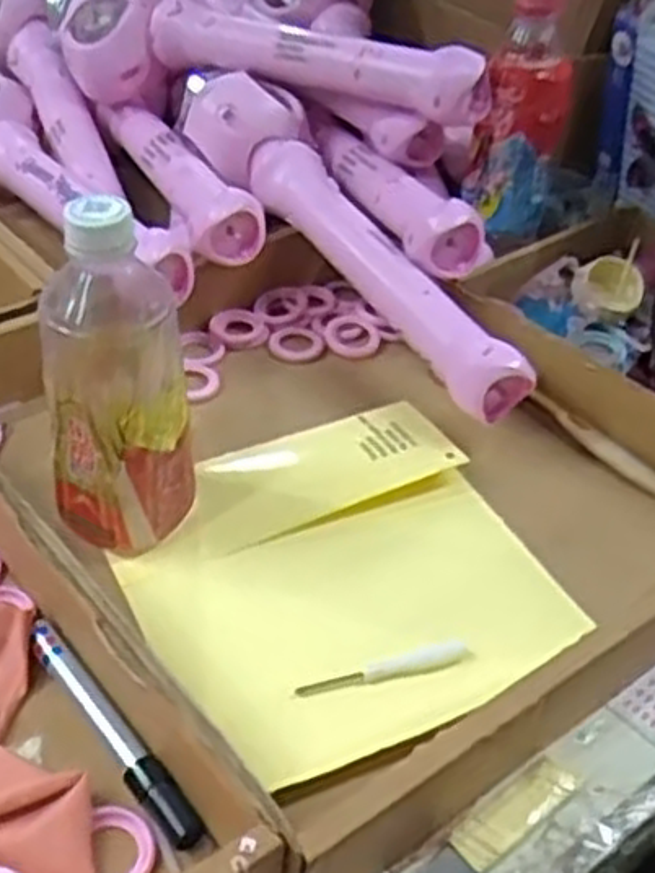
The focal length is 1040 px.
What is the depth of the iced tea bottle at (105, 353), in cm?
50.6
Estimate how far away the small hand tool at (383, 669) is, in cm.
49.1
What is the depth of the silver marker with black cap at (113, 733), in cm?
45.6
